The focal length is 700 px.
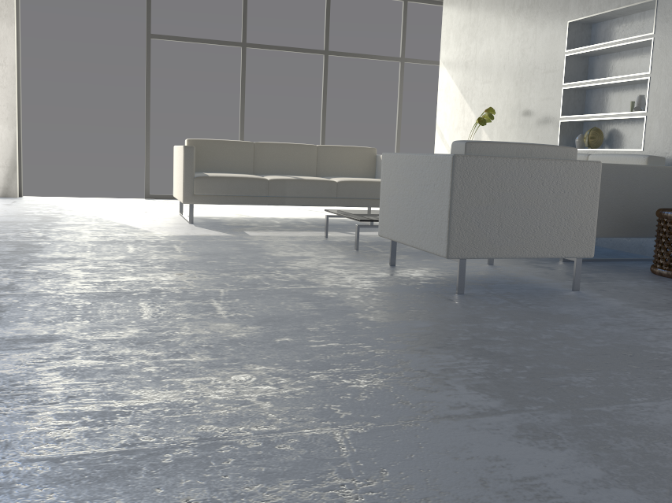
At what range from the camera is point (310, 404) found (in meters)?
1.60

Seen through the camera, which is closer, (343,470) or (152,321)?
(343,470)

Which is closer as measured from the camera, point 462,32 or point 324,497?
point 324,497

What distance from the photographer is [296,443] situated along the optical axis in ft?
4.54

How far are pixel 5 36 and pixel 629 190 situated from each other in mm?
5972

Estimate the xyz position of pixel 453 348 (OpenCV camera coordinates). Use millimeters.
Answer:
(358, 295, 2126)

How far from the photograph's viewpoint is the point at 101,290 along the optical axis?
277cm

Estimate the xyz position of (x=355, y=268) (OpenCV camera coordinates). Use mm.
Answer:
(100, 88, 3550)

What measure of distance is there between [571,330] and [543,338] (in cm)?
20

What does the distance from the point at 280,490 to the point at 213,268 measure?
7.49 feet

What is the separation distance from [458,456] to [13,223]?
14.2 ft

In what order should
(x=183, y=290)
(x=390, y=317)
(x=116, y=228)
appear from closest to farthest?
(x=390, y=317)
(x=183, y=290)
(x=116, y=228)

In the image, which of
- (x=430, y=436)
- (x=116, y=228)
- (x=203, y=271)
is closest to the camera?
(x=430, y=436)

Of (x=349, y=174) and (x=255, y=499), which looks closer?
(x=255, y=499)

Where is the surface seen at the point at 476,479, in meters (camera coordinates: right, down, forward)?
(0.25, 0.41, 1.26)

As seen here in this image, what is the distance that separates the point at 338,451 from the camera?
1354mm

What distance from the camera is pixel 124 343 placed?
2036 mm

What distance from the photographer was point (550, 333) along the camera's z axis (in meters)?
2.36

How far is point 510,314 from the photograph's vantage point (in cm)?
263

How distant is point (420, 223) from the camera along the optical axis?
317 cm

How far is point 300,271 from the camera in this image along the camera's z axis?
3.41 meters

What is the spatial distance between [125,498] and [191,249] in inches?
115

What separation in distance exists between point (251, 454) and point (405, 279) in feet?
6.69
